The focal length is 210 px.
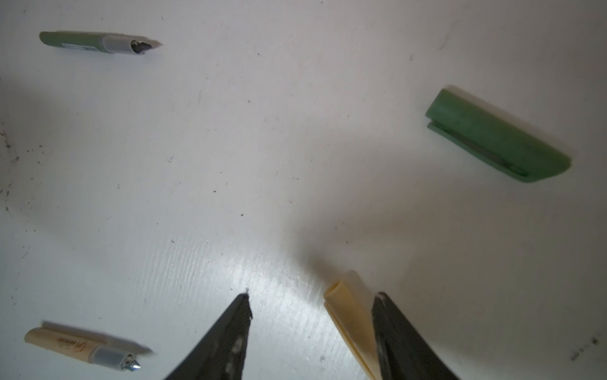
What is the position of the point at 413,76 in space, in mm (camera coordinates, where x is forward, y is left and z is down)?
(111, -53, -53)

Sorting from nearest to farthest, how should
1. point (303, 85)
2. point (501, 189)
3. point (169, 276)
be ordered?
point (501, 189) → point (303, 85) → point (169, 276)

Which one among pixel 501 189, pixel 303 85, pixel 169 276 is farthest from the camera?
pixel 169 276

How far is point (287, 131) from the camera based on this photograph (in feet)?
0.417

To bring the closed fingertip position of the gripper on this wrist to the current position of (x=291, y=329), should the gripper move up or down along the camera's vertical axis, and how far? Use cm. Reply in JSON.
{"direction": "down", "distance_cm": 2.9}

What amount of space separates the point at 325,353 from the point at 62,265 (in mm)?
220

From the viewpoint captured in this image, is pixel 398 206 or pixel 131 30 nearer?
pixel 398 206

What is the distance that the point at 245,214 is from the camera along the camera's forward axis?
133 mm

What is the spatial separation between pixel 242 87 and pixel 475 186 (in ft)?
0.463

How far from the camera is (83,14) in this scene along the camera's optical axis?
0.579 ft

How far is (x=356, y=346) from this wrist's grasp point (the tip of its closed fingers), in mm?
39

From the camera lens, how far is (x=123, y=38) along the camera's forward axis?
15.4 cm

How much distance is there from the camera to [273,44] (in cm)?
13.1

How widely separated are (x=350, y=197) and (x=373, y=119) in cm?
4.2

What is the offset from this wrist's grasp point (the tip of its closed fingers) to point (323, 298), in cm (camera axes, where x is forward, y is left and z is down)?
(2.6, -0.8, 1.0)

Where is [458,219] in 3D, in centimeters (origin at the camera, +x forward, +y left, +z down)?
(10.4, -7.2, 1.6)

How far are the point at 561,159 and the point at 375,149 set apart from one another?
7.3cm

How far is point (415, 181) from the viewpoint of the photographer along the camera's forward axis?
110mm

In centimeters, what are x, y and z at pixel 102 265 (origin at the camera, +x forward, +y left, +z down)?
(16.2, 15.9, 5.8)

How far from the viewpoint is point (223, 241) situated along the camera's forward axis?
13.6cm

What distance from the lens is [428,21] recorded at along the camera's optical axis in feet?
0.363

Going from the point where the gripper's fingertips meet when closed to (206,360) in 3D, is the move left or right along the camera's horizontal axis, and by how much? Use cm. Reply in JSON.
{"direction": "left", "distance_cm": 2.8}

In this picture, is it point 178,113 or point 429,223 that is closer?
point 429,223

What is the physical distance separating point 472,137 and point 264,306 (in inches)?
5.49

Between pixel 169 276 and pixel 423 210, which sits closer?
pixel 423 210

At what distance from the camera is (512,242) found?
0.099 meters

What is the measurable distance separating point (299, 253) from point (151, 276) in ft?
0.368
